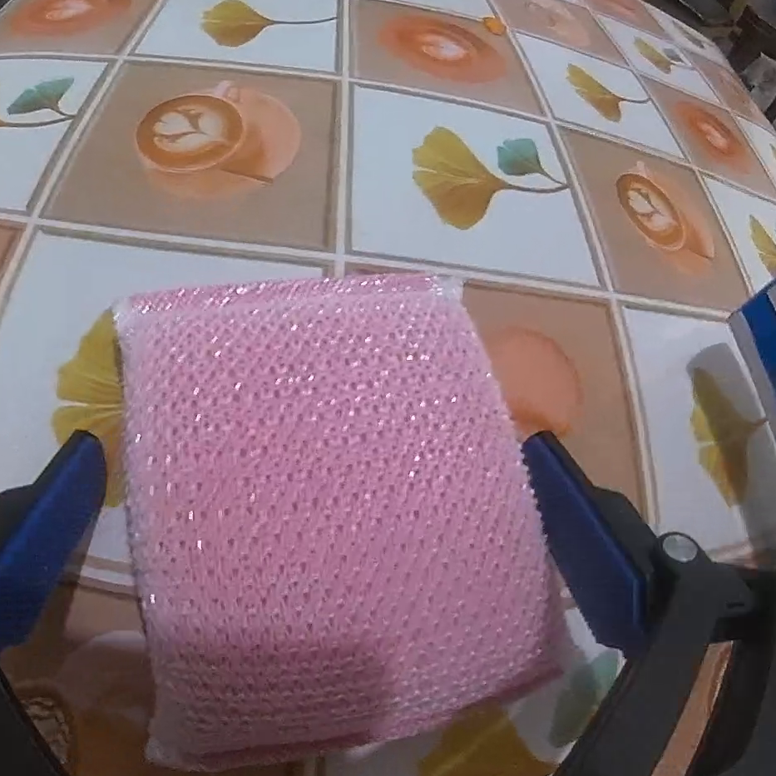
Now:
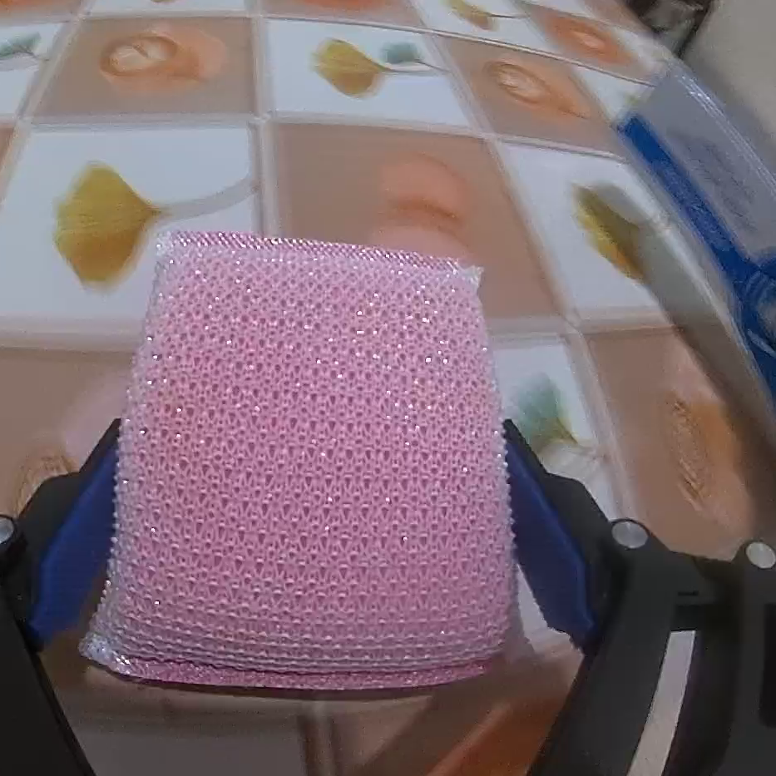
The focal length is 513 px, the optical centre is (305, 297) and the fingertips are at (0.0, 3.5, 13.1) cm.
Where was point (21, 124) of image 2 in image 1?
[30, 225]
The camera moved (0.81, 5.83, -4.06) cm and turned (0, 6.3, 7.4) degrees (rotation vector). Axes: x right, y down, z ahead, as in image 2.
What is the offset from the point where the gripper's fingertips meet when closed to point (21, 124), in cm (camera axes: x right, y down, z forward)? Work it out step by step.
In image 1: (30, 225)
Lens distortion: too large to triangulate
Depth by eye ≈ 17.7 cm
Right of the camera ≈ -11.6 cm
Down from the camera ≈ -7.1 cm
Offset = (right, down, depth) - fingertips = (-11.6, -7.1, 17.7) - (0.0, 3.5, 13.1) = (-11.6, -10.6, 4.6) cm
Between the fingers? no
